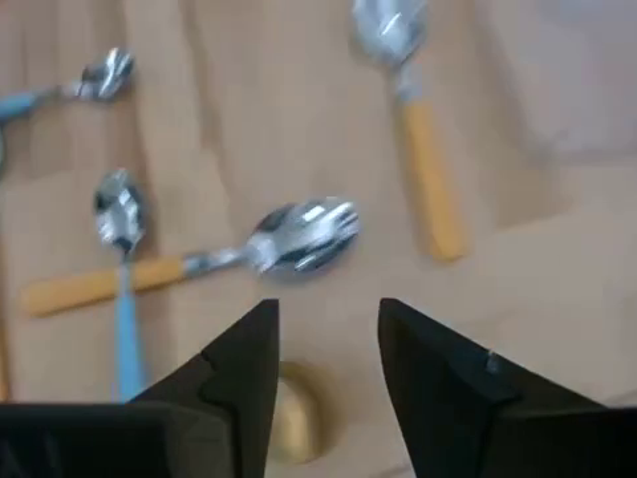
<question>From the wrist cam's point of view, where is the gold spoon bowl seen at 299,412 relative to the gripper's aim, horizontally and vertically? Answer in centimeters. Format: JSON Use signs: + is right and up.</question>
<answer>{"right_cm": -0.6, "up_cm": -9.8}</answer>
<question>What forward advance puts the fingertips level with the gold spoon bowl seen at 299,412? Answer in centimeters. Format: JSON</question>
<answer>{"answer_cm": 7.1}</answer>
